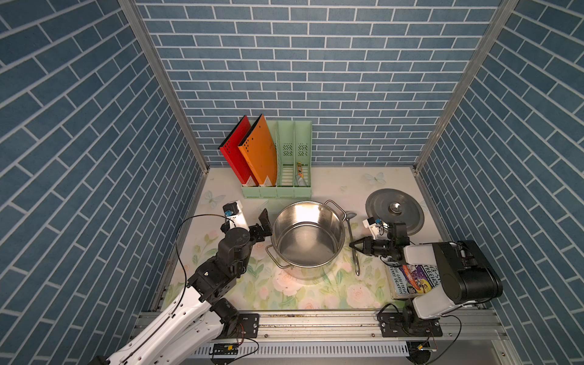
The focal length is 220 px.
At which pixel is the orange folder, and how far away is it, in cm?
(258, 148), 90.9 cm
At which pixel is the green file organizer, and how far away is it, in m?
(294, 141), 1.125 m
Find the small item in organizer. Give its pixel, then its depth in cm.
(301, 181), 114.7 cm
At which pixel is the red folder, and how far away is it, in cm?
(230, 146), 90.6 cm
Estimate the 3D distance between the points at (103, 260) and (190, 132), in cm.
64.0
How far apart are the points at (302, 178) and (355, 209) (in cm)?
31.2
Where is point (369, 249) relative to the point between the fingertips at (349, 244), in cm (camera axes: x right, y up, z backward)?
4.9, 0.7, 9.6
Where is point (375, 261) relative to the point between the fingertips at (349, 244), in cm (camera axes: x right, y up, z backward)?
10.1, -6.6, 0.8
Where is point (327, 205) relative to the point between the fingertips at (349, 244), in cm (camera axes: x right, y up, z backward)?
-9.7, 16.3, 3.9
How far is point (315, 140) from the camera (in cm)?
113.4
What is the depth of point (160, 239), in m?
0.870
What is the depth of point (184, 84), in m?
0.915
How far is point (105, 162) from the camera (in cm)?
63.0
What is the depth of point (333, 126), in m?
1.068
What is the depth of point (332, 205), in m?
0.863
